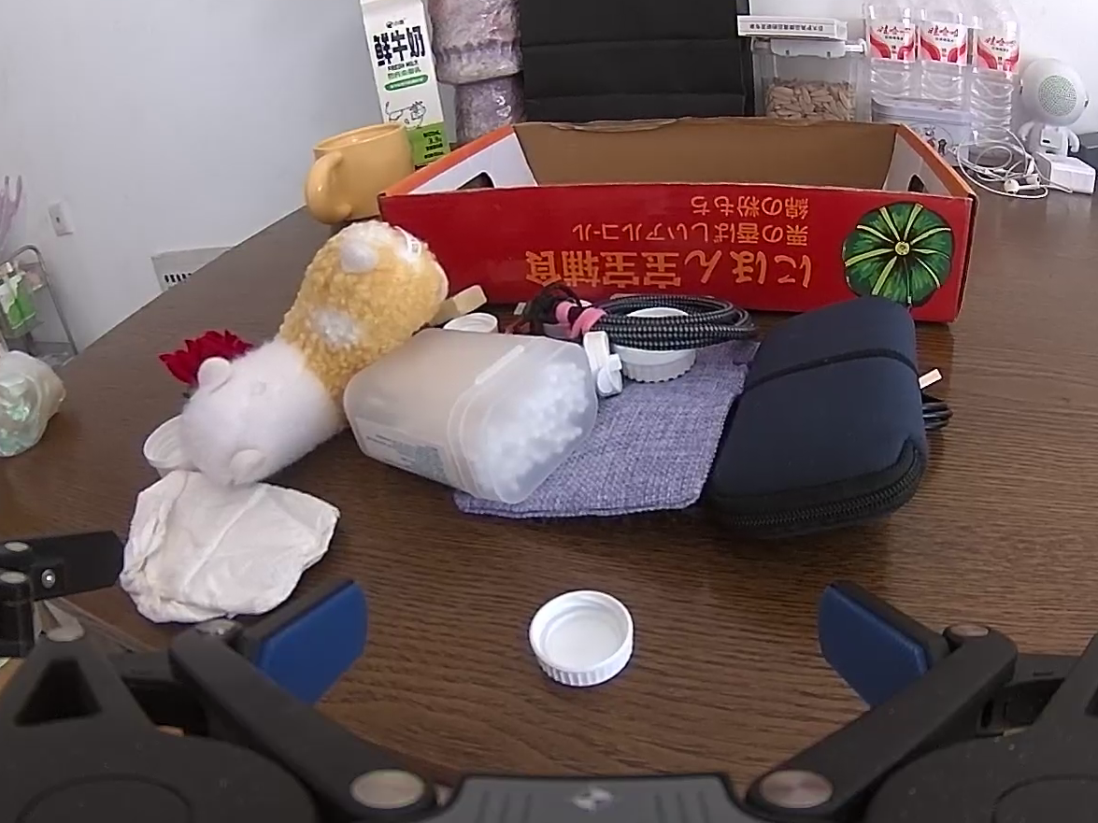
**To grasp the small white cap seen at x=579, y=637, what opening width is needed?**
3.0 cm

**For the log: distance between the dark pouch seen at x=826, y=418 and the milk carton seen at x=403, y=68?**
70.8 cm

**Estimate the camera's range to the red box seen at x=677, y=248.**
34.8 cm

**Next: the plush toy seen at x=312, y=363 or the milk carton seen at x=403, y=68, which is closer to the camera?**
the plush toy

